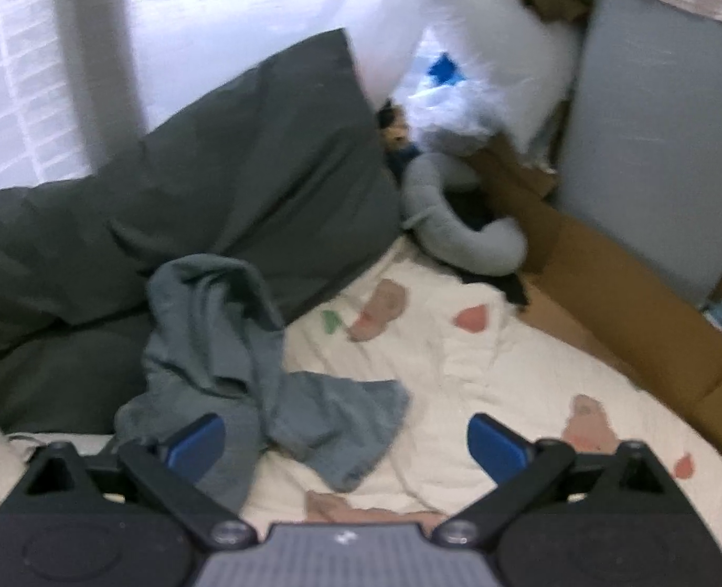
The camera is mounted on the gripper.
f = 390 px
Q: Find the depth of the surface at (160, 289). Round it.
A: Its depth is about 48 cm.
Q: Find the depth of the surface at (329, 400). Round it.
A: Its depth is about 59 cm.
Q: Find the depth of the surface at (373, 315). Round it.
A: Its depth is about 73 cm.
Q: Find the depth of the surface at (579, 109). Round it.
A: Its depth is about 65 cm.
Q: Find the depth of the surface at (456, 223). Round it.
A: Its depth is about 73 cm.
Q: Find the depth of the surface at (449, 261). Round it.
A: Its depth is about 76 cm.
